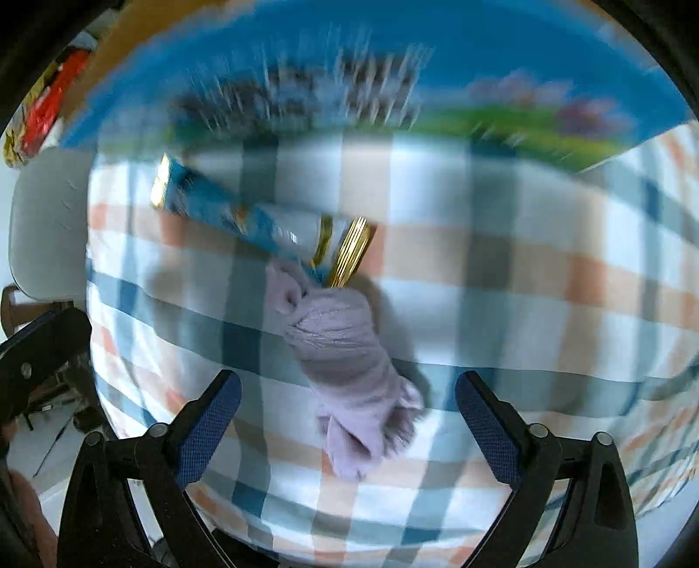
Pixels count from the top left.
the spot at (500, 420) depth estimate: 7.4 cm
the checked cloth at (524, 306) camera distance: 13.3 cm
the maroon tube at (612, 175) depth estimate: no maroon tube visible
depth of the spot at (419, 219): 14.5 cm
